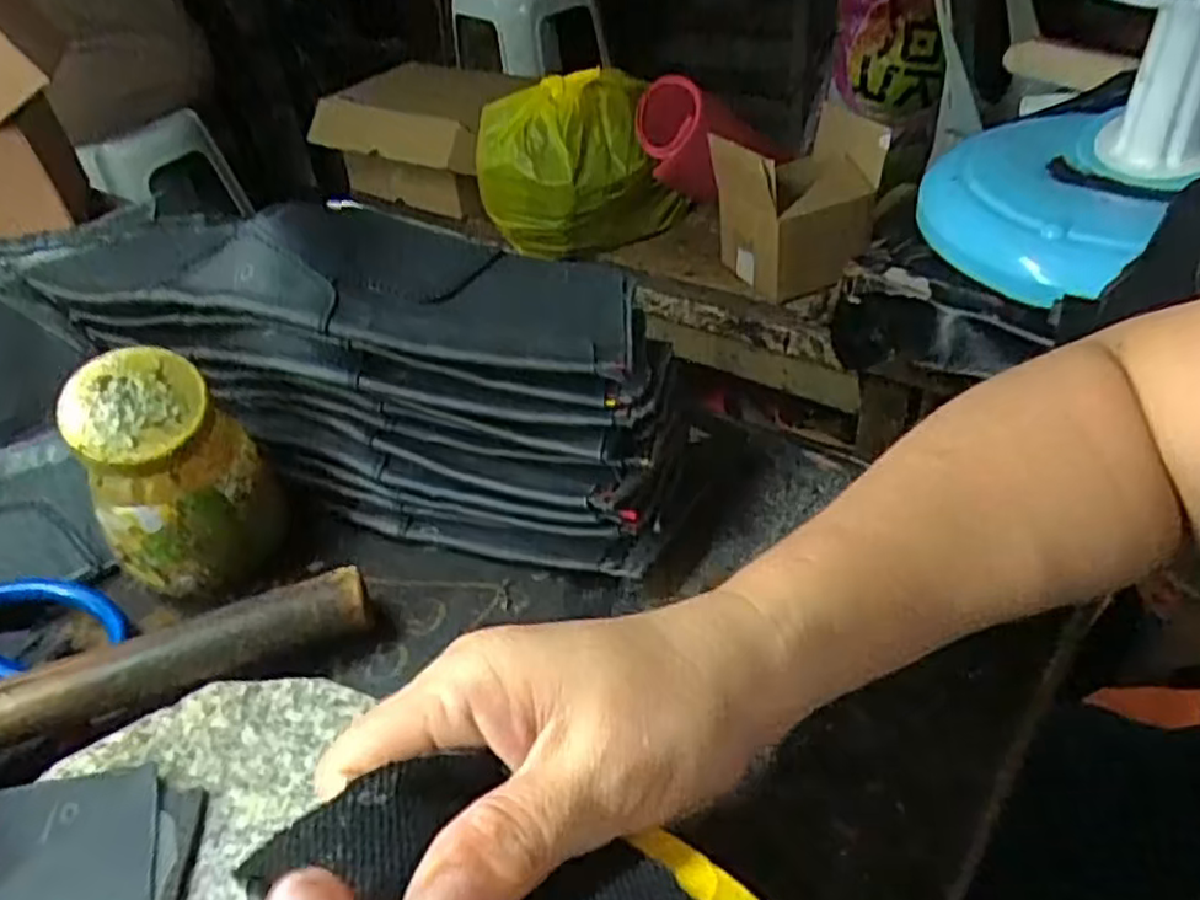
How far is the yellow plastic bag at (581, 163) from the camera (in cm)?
109.2
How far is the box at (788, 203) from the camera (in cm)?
98.7
